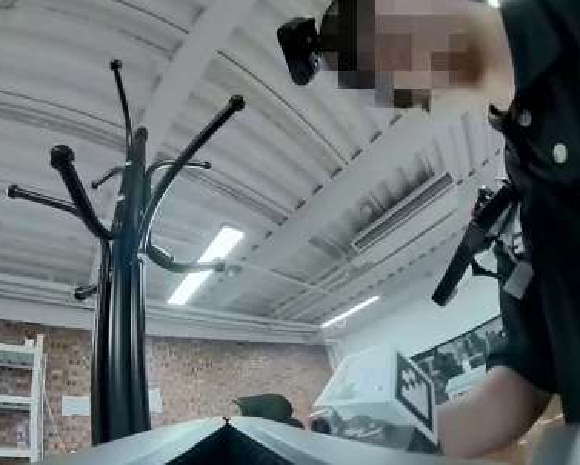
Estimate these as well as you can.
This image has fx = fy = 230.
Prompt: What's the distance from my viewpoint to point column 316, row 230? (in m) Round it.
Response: approx. 2.52 m

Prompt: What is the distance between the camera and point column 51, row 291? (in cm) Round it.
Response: approx. 152 cm

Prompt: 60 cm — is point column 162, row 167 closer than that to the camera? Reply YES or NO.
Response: YES

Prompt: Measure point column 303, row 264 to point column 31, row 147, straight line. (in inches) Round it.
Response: approx. 131 in

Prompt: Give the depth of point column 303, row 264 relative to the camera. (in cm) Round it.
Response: approx. 344 cm

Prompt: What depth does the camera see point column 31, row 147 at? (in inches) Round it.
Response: approx. 43 in

